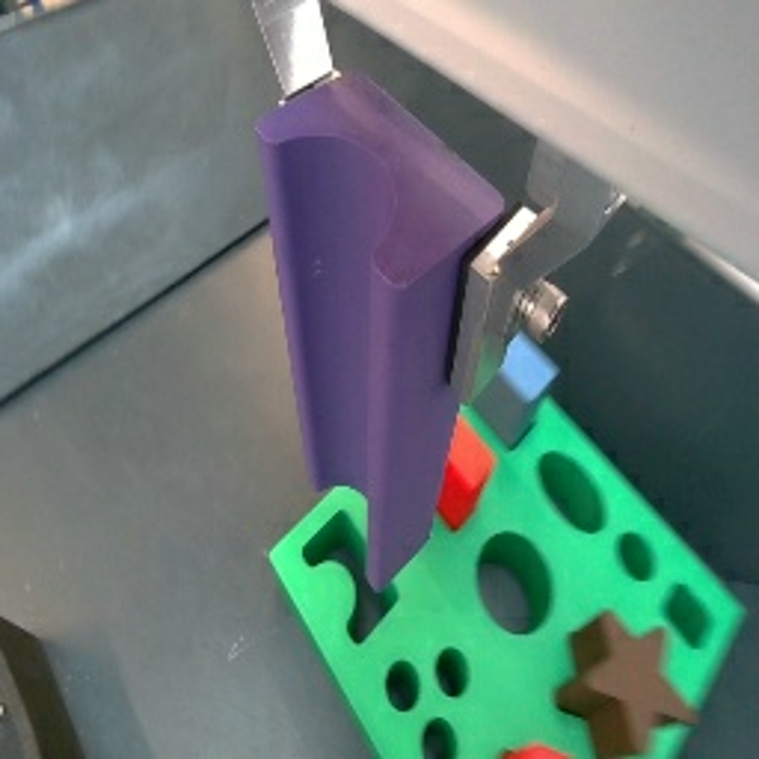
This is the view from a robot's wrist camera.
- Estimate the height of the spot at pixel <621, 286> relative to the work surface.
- about 106 millimeters
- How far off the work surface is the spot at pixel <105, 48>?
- about 124 millimeters
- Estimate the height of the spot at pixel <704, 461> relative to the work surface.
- about 53 millimeters
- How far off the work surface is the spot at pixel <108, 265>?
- about 33 millimeters
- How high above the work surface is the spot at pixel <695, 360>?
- about 100 millimeters
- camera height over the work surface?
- about 359 millimeters
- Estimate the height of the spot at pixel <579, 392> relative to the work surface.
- about 23 millimeters
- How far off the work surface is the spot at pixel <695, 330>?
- about 114 millimeters
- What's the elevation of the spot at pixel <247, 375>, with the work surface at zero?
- about 0 millimeters
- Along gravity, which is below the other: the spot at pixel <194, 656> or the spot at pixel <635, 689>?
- the spot at pixel <194, 656>
